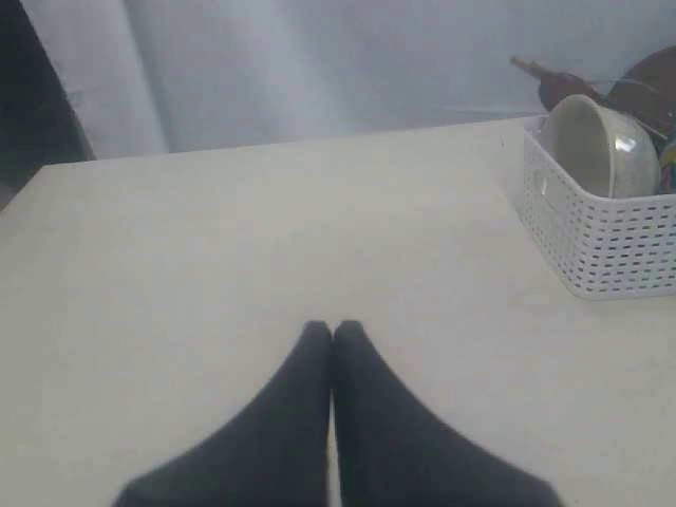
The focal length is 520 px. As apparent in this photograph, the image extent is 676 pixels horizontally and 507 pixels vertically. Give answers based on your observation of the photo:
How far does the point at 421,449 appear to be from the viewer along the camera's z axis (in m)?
0.064

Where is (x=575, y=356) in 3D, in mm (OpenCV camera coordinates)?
(167, 88, 366)

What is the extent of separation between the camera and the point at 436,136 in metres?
0.691

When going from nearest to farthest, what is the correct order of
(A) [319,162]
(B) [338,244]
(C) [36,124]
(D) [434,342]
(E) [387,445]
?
(E) [387,445] < (D) [434,342] < (B) [338,244] < (A) [319,162] < (C) [36,124]

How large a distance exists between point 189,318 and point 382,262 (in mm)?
174

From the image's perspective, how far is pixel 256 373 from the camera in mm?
377

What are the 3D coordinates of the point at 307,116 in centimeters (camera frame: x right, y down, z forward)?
(-4.4, -17.6, 80.8)

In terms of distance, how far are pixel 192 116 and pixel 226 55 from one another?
0.106m

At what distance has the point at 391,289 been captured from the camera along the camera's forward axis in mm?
439

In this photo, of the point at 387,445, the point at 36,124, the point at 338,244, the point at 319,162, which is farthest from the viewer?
the point at 36,124

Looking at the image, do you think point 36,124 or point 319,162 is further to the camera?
point 36,124

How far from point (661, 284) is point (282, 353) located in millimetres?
296

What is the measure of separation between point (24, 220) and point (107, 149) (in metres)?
0.218

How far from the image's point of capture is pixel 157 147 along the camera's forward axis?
31.07 inches

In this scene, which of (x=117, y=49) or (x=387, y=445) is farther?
(x=117, y=49)

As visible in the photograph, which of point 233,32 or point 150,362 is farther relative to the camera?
point 233,32

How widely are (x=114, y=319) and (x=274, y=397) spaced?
1.317 ft

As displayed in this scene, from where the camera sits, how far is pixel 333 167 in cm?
64.2

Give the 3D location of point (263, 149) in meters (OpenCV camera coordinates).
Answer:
(-0.098, -0.109, 0.704)

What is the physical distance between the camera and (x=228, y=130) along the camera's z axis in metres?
0.805

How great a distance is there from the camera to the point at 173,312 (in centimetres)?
44.0

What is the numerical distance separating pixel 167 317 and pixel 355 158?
1.050ft

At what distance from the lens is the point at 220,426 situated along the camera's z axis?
0.342 m
